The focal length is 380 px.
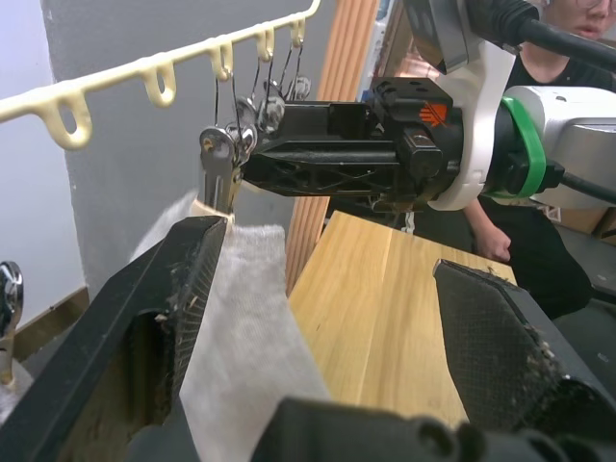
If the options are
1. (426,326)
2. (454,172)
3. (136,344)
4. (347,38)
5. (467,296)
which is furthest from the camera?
(347,38)

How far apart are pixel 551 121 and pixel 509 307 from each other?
129 mm

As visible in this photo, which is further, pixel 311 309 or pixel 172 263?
pixel 311 309

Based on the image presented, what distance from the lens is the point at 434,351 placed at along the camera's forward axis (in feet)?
1.147

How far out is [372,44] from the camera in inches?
23.61

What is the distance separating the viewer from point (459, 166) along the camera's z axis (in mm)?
162

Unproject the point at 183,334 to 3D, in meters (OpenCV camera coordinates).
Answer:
(-0.022, 0.018, 0.066)

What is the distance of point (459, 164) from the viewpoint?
161 mm

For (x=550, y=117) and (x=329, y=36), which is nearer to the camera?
(x=550, y=117)

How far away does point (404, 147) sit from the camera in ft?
0.478

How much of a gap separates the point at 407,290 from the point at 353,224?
0.143 meters

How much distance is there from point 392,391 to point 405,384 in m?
0.014

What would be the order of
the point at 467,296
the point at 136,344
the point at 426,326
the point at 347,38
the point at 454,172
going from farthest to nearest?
1. the point at 347,38
2. the point at 426,326
3. the point at 454,172
4. the point at 467,296
5. the point at 136,344

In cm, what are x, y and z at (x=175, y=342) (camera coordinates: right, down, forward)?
(-2.2, 1.9, 6.2)

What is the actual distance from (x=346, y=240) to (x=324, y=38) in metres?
0.335

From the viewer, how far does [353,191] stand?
15.2cm

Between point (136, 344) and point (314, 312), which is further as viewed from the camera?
point (314, 312)

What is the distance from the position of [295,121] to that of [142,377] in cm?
13.4

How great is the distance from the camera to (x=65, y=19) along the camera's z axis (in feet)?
2.394

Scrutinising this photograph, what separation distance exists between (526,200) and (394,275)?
0.876ft

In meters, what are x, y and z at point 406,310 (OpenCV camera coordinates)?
(0.103, 0.084, 0.395)

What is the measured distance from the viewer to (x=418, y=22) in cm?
13.9

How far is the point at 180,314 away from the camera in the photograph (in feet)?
0.204
